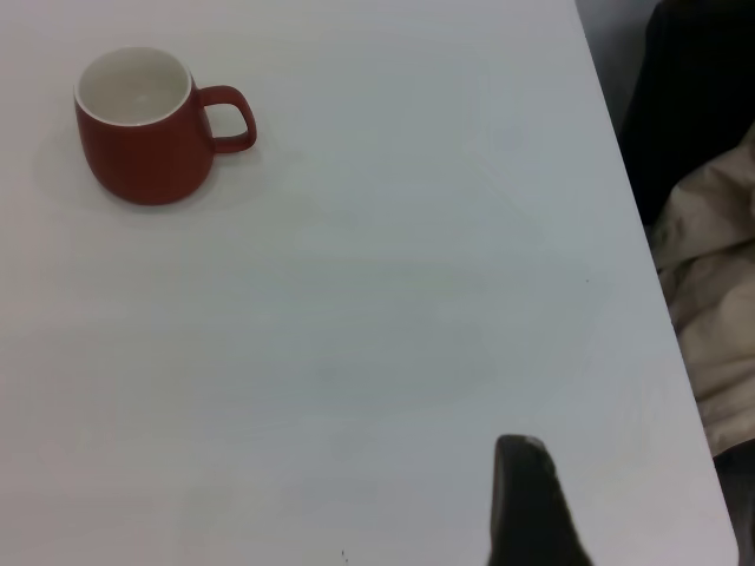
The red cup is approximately 0.096 m in width.
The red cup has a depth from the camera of 0.487 m.
